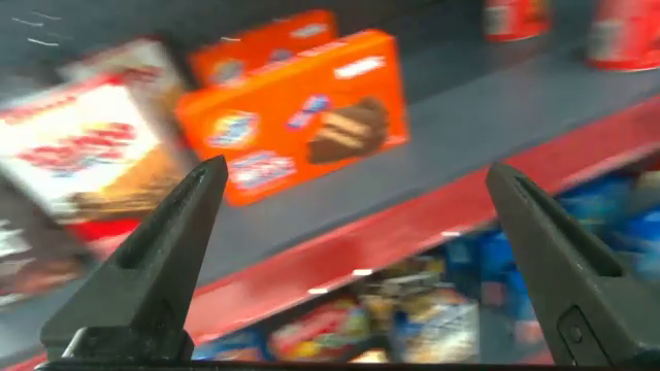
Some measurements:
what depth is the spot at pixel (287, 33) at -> 41.6cm
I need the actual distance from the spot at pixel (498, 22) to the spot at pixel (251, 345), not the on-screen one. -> 60.8cm
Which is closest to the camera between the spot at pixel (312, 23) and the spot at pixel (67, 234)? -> The spot at pixel (67, 234)
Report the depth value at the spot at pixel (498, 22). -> 43.8cm
